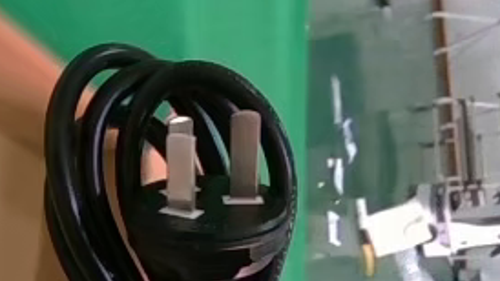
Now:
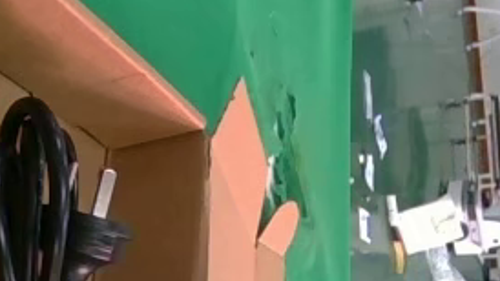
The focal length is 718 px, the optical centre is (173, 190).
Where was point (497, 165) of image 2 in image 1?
[465, 168]
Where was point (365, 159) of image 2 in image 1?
[335, 163]
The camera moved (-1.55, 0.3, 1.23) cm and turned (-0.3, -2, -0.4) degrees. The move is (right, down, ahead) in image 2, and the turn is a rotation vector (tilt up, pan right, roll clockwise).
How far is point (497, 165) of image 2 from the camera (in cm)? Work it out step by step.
Match in image 1: (465, 168)
Lens distortion: small
With the camera's turn undone = (465, 168) rotated by (0.3, 2, 0.4) degrees = (495, 166)
Disparity in x = 495 - 497 = -2 px, too small to triangulate
Depth by eye ≈ 613.7 cm
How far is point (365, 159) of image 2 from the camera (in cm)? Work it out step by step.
Match in image 1: (335, 163)
Lens distortion: small
With the camera's turn undone = (335, 163) rotated by (0.3, 2, 0.4) degrees = (362, 160)
Disparity in x = 362 - 365 = -3 px, too small to triangulate
Depth by eye ≈ 355.5 cm
